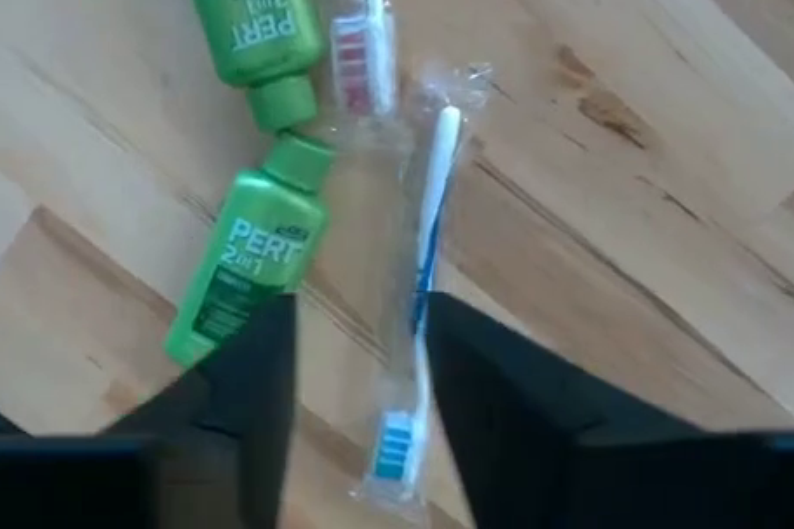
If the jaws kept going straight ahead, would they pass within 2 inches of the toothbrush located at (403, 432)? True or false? False.
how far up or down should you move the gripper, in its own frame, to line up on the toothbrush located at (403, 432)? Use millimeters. It's 108 millimeters down in the gripper's frame.
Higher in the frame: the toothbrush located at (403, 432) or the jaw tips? The jaw tips are higher in the frame.
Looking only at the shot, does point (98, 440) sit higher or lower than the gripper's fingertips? Point (98, 440) is lower in the shot.
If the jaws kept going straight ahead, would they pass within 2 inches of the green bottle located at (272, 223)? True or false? True.
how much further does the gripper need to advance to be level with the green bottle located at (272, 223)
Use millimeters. 89 millimeters.
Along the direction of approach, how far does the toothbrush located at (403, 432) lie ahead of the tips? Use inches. 3.5 inches ahead.
